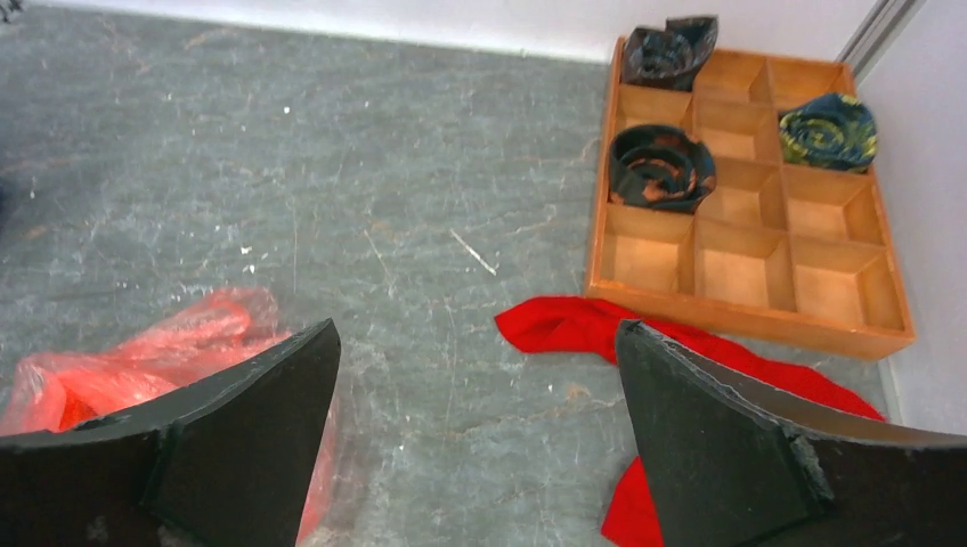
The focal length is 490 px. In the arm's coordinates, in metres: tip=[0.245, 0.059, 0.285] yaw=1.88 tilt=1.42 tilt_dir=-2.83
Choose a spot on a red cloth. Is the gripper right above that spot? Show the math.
Red cloth: pixel (552, 324)
Spot straight below the gripper: (487, 475)
Offset right in the picture ≈ 0.059 m
Offset up in the picture ≈ 0.122 m
Picture right, in the arm's axes = (cos(yaw), sin(yaw)) = (cos(1.88), sin(1.88)) = (-0.304, 0.953)
Picture up, in the arm's axes = (-sin(yaw), cos(yaw)) = (-0.953, -0.304)
Move = offset right · picture right + offset up · picture up = 0.059 · (-0.304, 0.953) + 0.122 · (-0.953, -0.304) = (-0.134, 0.019) m
Goal = tip + move = (0.245, 0.059) + (-0.134, 0.019) = (0.111, 0.078) m
Length of the move = √((-0.134)² + 0.019²) = 0.135 m
Lined up (within 0.02 m)? 0.135 ≥ 0.02, so no
